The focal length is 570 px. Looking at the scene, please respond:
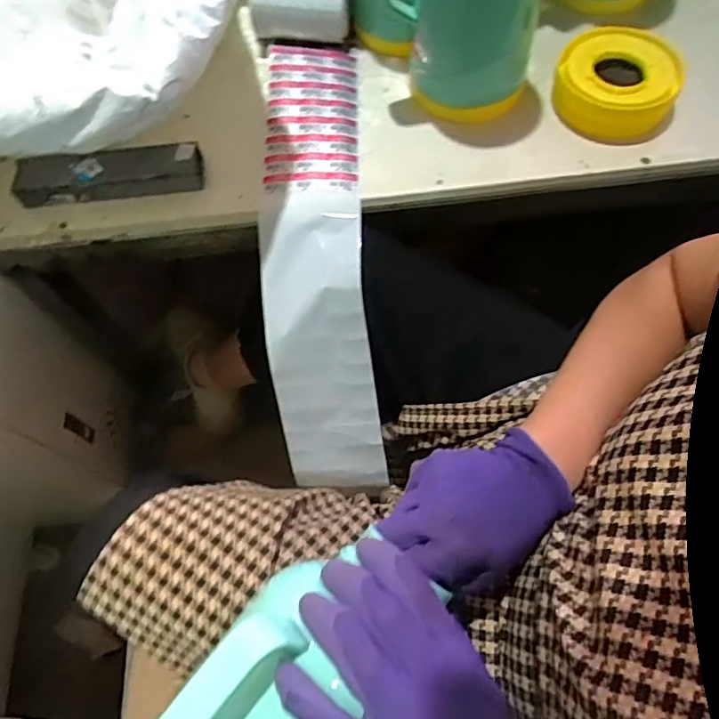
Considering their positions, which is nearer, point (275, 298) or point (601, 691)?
point (601, 691)

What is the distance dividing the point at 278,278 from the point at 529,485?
0.34 metres

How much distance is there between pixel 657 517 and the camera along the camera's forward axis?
278mm

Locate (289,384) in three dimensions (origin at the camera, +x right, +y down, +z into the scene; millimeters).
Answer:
(-77, 28, 623)

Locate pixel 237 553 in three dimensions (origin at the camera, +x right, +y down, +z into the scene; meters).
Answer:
(-0.093, 0.148, 0.433)

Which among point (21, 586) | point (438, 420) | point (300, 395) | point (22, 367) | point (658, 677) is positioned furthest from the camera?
point (21, 586)

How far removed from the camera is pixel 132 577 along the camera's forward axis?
424 mm

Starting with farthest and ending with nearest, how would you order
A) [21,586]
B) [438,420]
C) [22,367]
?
[21,586] → [22,367] → [438,420]

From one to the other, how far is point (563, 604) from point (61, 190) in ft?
2.01

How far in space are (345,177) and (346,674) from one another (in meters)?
0.49

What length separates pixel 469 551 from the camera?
0.36 metres

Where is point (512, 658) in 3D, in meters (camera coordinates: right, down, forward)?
(0.102, 0.199, 0.377)

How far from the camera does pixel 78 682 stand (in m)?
1.00

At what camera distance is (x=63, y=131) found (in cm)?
42.6

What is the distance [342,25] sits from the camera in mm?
693

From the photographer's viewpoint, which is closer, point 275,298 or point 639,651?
point 639,651

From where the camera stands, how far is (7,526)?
0.96 m

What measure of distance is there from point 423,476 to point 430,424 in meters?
0.19

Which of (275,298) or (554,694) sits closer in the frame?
(554,694)

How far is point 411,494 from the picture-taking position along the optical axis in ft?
1.25

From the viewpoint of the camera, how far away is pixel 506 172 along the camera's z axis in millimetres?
613

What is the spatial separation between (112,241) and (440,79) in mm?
399

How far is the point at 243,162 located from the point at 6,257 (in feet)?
0.93
